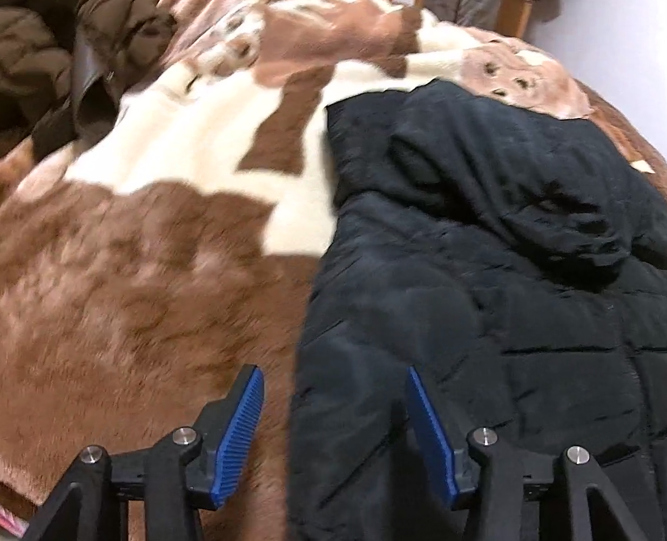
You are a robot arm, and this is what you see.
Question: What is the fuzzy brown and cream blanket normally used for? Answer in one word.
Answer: Warmth

Question: How much distance separates the camera from the surface at <404, 199>?
Answer: 10.3 inches

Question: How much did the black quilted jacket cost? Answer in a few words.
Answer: Can't tell from the photo.

Question: Checking: how far is the bed at <94, 292> from my camera right now?
Answer: 7.6 inches

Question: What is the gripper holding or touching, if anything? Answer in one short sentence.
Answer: The gripper is open and doesn't appear to be holding anything.

